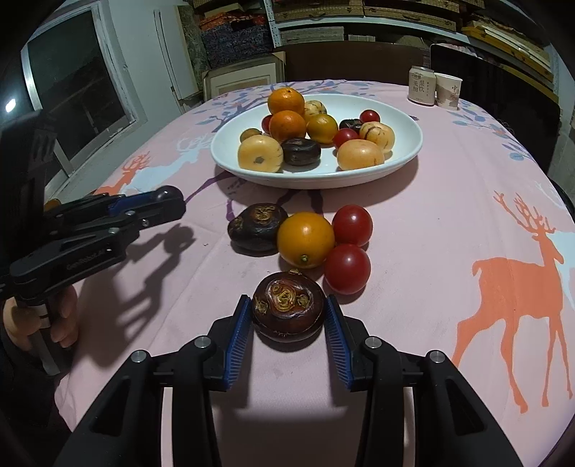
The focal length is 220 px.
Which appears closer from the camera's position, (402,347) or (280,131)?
(402,347)

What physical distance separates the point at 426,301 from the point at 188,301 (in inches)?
6.57

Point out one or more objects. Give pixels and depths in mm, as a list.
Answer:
- orange fruit (306, 240): 130 mm
- dark wrinkled fruit (257, 226): 157 mm

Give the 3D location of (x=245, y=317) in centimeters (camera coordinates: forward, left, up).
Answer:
(10.3, 2.1, -3.5)

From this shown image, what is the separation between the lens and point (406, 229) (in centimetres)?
15.9

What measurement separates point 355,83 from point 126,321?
0.68m

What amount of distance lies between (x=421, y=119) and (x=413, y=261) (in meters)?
0.32

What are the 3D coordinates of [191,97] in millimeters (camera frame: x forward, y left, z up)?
(1262, 725, 1097)

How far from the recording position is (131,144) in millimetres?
1012

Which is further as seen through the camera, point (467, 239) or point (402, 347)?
point (467, 239)

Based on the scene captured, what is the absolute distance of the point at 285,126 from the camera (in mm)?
217

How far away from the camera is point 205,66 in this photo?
120.7 cm

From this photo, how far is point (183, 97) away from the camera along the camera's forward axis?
120.1 cm

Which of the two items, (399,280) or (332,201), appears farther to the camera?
(332,201)

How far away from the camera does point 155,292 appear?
0.16 metres

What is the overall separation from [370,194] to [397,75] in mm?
1241

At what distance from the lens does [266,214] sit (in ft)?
0.54

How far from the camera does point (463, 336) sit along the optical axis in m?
0.10
